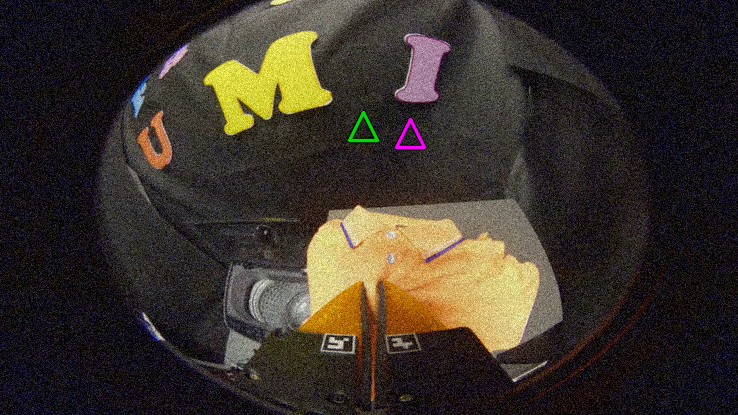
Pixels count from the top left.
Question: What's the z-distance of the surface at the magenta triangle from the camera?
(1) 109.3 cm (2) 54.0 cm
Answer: 2

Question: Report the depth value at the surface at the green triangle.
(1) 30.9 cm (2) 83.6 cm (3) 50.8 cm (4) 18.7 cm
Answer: 3

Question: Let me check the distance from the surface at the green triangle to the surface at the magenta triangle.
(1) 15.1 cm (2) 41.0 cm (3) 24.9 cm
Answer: 1

